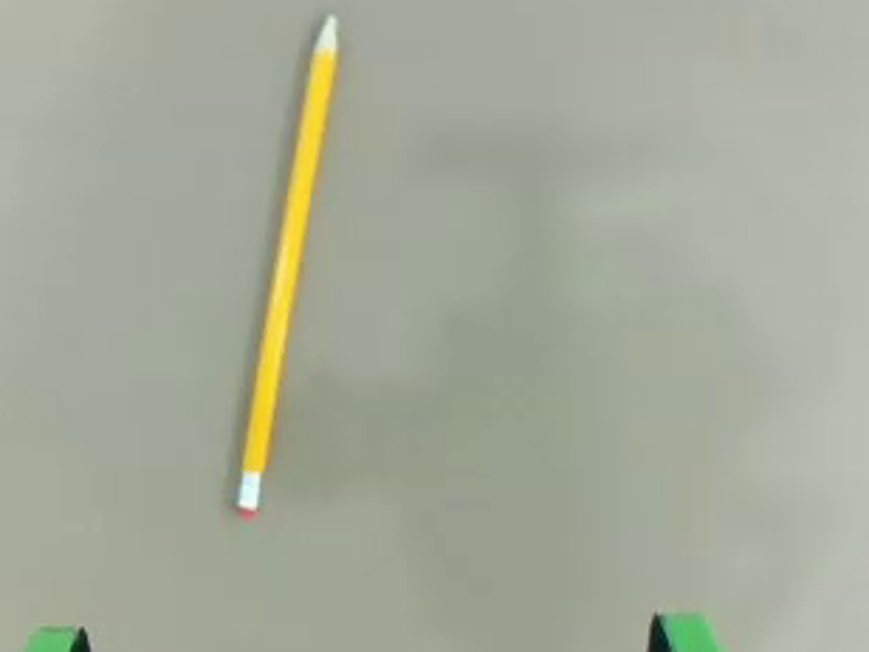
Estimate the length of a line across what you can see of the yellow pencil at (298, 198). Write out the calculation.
Real size ~ 18.2 cm
Opposite edges: (244, 514), (331, 14)
Size in the image = sqrt((331 - 244)**2 + (514 - 14)**2) = 508 px
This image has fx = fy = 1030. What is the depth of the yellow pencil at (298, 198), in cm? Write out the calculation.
Distance from the camera = focal length * real size / size in the image = 1030 * 18.2 / 508 = 36.9 cm
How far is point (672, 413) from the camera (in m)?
0.386
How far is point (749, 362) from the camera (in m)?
0.386
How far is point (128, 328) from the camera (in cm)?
36.1
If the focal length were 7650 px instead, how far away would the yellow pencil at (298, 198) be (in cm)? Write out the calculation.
Distance from the camera = focal length * real size / size in the image = 7650 * 18.2 / 508 = 274.1 cm
